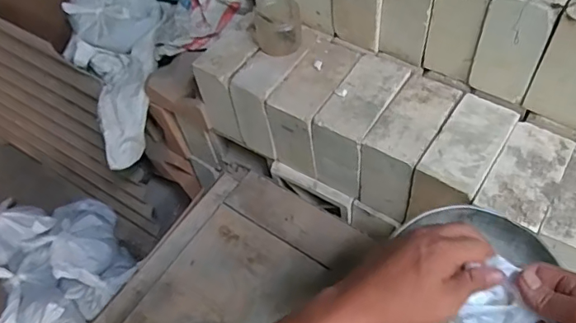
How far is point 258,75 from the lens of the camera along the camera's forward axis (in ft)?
3.227

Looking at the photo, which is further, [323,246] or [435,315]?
[323,246]

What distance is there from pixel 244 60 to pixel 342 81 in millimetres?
208

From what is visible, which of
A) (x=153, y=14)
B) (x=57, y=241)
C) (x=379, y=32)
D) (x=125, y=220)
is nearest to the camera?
(x=379, y=32)

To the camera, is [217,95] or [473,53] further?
[217,95]

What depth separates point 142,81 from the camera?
49.15 inches

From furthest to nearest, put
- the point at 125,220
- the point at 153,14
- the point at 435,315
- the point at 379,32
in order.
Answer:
the point at 125,220 > the point at 153,14 > the point at 379,32 > the point at 435,315

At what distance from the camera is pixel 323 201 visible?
109.3 centimetres

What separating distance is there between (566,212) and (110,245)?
1228 mm

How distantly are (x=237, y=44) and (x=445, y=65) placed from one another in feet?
1.379

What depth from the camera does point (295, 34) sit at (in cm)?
99.6

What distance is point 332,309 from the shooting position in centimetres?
39.7

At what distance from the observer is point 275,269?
3.208 ft

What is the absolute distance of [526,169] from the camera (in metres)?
0.796

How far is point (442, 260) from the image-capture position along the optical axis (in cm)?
42.4

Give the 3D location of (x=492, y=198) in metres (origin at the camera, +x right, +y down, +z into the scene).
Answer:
(0.321, 0.059, 0.772)

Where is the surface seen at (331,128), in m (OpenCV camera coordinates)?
(0.078, -0.060, 0.886)

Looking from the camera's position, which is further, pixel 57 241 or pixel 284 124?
pixel 57 241

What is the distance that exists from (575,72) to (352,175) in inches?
16.29

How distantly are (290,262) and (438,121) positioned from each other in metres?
0.388

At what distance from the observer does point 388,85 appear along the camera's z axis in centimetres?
93.6

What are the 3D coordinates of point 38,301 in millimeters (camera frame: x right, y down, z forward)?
(-733, 413, 1498)

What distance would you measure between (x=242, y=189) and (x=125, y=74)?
1.505 ft
